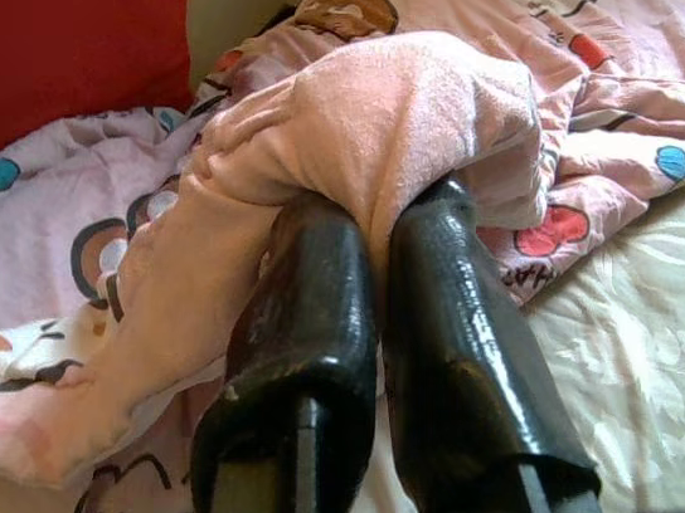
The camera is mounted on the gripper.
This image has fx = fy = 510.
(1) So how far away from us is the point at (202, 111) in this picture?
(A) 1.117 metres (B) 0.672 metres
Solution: (B)
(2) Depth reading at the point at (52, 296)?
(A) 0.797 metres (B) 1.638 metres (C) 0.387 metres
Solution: (C)
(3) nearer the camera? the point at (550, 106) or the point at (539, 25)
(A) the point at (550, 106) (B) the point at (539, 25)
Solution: (A)
